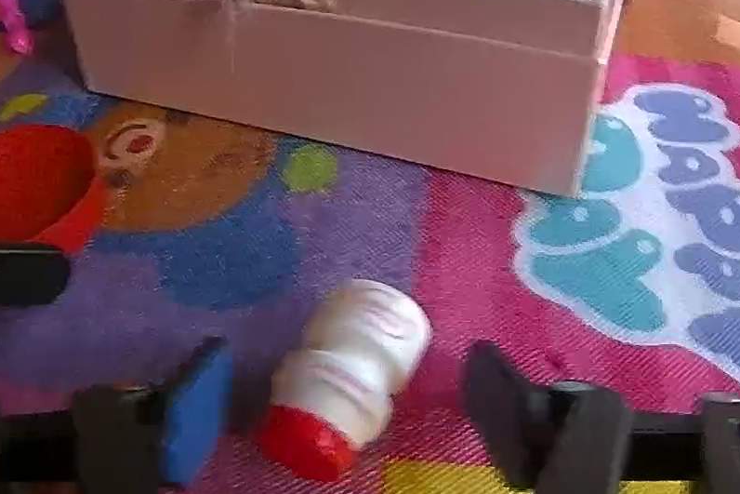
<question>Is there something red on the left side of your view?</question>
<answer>Yes, there is a red, cup-like object at the left.</answer>
<question>How far back from the lens is the small bottle at (352, 378), in inches? A rough figure will do. Reply in plain English.</question>
<answer>Close to 5 inches.</answer>
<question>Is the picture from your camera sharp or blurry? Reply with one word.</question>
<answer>Blurry</answer>
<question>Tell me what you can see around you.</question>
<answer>I'm looking down at a colourful mat printed with a cartoon face and bubble lettering. A small cream-coloured bottle with a red end lies on it between my gripper's fingers. Behind it is a pale pink box, and a red cup-like object sits off to the left.</answer>
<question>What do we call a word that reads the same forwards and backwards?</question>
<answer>A word that reads the same both ways is called a palindrome.</answer>
